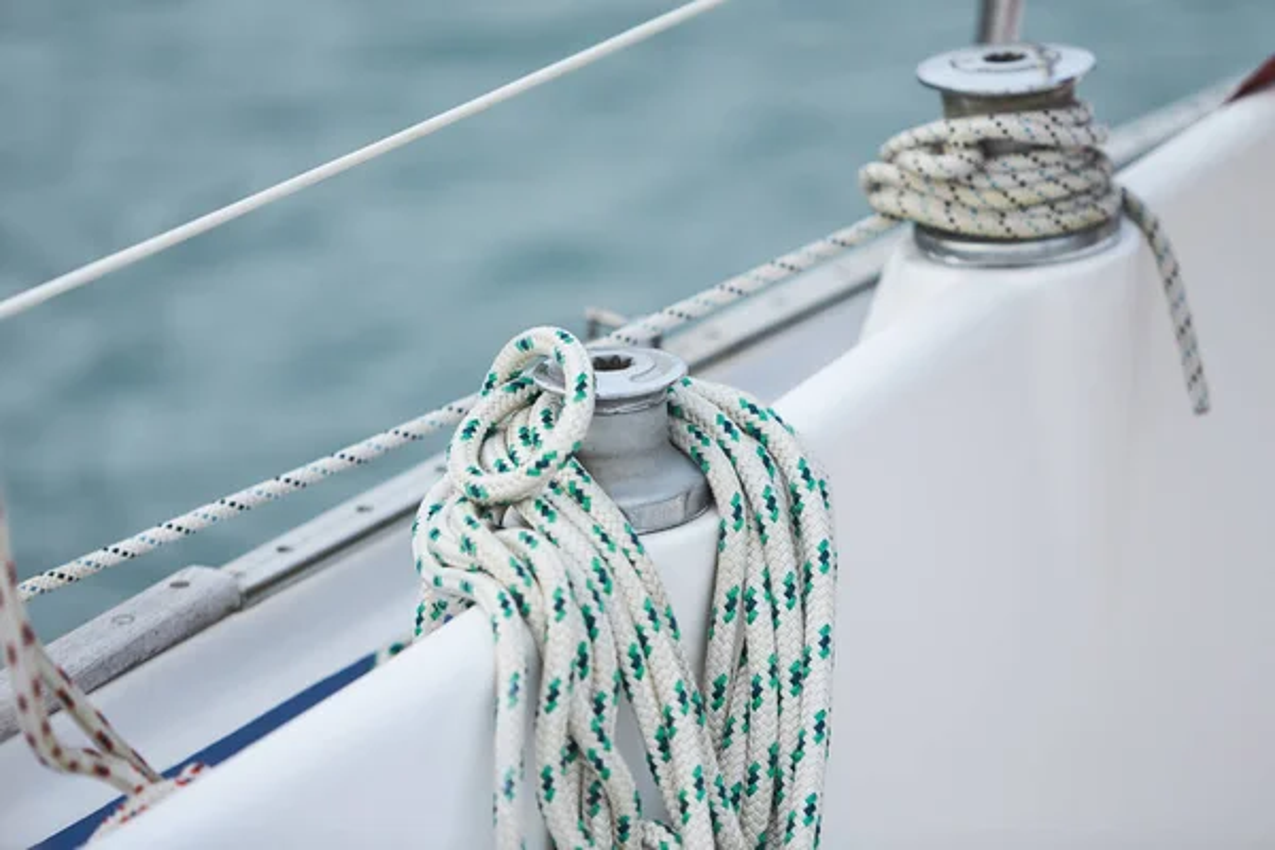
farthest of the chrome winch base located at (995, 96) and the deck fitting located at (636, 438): The chrome winch base
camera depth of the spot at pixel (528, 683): 1.69 m
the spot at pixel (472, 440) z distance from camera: 1.76 m
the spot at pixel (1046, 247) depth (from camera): 2.16 m
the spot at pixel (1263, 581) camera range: 2.36 m
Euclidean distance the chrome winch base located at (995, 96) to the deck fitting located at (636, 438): 0.53 m
